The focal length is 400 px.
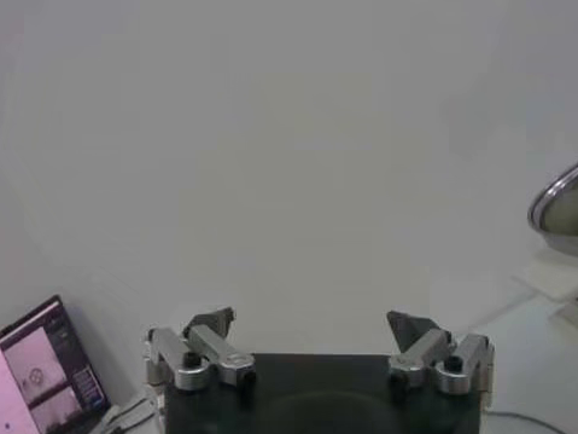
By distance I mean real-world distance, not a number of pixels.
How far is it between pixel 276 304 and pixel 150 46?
496 millimetres

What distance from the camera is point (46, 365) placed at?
29.17 inches

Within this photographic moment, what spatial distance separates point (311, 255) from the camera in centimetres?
69.7

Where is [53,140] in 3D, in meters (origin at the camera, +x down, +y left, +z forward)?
(-0.138, 0.427, 0.724)

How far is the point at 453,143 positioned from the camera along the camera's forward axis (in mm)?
641

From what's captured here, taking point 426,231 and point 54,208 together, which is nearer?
point 426,231

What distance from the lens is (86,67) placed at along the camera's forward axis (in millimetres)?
697

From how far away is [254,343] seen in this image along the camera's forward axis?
735 millimetres

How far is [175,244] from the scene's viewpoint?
724mm

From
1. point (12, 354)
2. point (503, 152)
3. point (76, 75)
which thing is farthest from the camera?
point (12, 354)

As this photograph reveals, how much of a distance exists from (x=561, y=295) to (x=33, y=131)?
32.65 inches

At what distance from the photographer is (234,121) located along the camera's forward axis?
26.73 inches

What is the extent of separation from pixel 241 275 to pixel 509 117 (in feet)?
1.700

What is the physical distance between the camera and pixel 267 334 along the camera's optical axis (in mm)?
728

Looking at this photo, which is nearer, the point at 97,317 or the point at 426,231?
the point at 426,231

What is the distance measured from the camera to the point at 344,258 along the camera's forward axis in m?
0.690

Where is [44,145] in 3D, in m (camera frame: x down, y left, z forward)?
(-0.130, 0.447, 0.728)

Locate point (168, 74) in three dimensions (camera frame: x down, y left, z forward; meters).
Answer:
(-0.243, 0.206, 0.680)

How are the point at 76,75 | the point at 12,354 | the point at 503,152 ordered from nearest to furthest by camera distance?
the point at 503,152
the point at 76,75
the point at 12,354

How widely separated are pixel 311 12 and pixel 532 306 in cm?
59.3

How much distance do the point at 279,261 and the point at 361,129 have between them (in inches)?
10.48

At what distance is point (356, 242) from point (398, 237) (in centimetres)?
7.2
